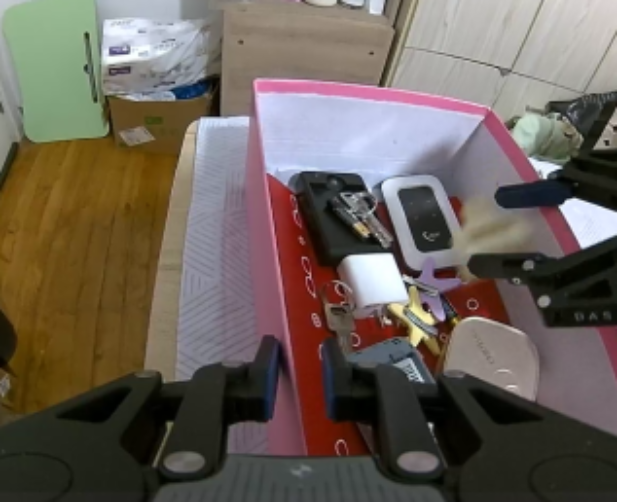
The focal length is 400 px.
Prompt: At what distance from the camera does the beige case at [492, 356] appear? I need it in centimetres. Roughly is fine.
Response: 25

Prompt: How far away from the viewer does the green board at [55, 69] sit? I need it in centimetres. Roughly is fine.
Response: 109

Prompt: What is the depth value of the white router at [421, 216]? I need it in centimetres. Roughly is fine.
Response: 33

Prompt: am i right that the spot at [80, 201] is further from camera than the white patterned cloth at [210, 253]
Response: yes

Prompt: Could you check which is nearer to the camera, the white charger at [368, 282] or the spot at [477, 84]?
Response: white charger at [368, 282]

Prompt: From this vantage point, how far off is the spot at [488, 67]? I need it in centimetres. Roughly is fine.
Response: 103

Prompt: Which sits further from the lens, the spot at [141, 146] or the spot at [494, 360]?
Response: spot at [141, 146]

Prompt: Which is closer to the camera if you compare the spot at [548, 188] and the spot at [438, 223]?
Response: spot at [548, 188]

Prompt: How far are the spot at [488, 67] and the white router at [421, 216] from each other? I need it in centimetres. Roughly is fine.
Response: 98

